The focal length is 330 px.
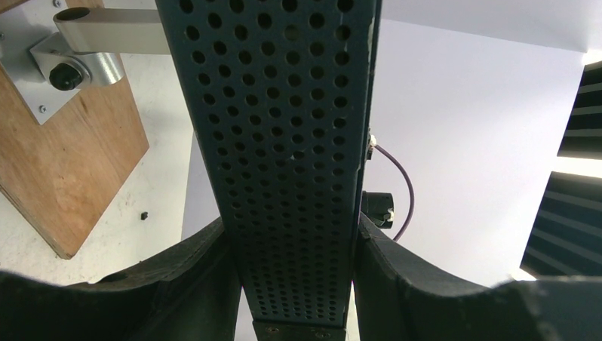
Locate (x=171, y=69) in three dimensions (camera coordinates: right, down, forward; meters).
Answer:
(-0.246, -0.191, 0.627)

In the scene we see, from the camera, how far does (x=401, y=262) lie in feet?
0.278

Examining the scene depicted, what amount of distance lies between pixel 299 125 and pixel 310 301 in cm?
8.2

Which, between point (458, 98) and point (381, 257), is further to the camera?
point (458, 98)

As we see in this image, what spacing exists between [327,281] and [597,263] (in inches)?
98.14

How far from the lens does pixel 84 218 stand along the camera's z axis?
42.6 centimetres

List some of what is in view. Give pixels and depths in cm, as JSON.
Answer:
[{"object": "wooden board", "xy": [56, 167], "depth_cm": 36.6}, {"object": "switch", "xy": [290, 144], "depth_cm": 9.1}]

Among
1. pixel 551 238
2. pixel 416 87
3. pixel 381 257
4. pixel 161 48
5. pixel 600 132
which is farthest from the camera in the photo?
pixel 551 238

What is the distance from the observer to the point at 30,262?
36.3 centimetres

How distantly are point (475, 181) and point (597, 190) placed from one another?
66.25 inches

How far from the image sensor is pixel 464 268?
3.052 ft

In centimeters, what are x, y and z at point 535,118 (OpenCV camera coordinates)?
(64.0, -14.3, 87.1)

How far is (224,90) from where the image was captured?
0.083 m

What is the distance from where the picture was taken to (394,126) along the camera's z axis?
0.862 m

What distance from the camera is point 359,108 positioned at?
0.083 m

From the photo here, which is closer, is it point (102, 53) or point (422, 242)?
point (102, 53)

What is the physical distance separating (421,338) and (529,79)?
3.389 ft

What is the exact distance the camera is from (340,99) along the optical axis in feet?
0.275
